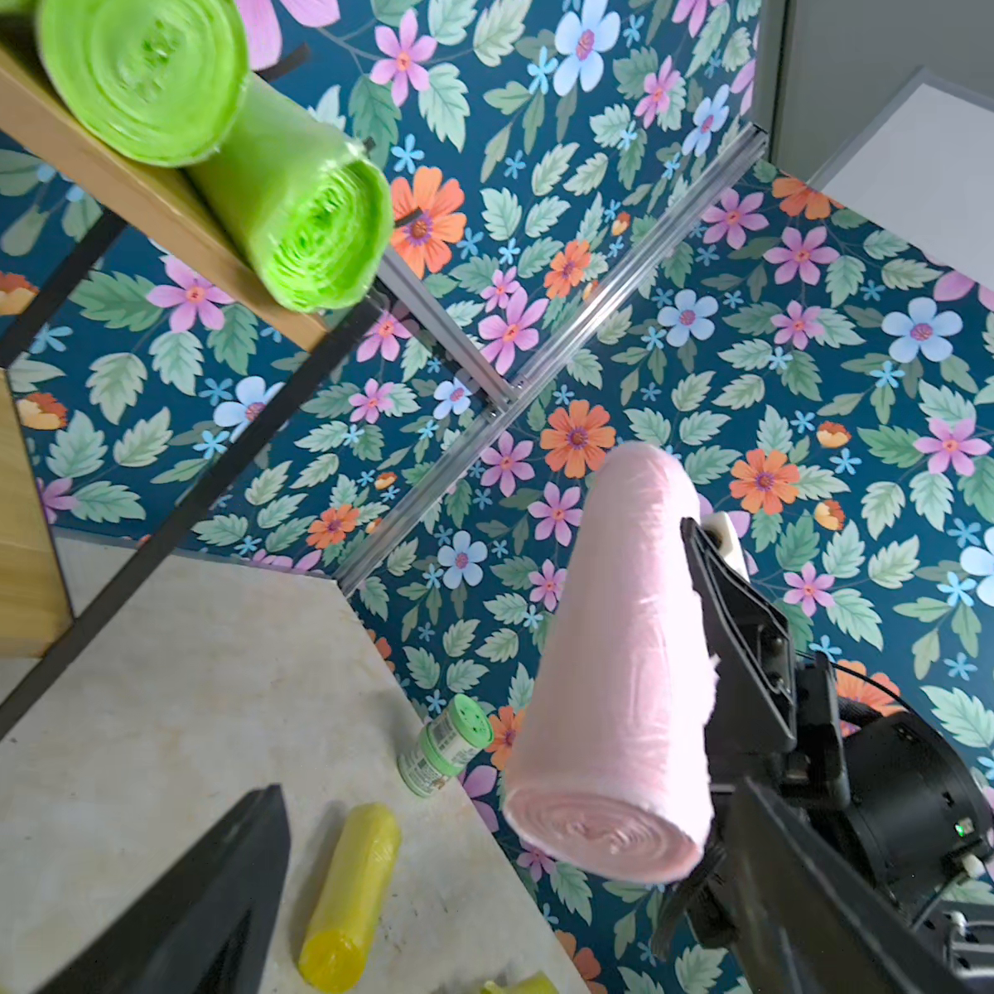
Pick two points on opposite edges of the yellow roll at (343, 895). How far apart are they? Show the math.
Real size ≈ 4.9 cm
Edges: (323, 889), (381, 907)
Apparent size = √((381 − 323)² + (907 − 889)²) = 61 px
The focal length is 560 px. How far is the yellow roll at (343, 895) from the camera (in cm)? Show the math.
Distance from the camera = focal length × real size / apparent size = 560 × 4.9 / 61 = 45.0 cm
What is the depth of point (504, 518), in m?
0.91
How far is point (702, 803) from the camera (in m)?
0.13
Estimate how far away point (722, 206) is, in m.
0.87
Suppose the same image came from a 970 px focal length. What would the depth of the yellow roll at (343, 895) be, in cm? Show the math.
Distance from the camera = focal length × real size / apparent size = 970 × 4.9 / 61 = 77.9 cm
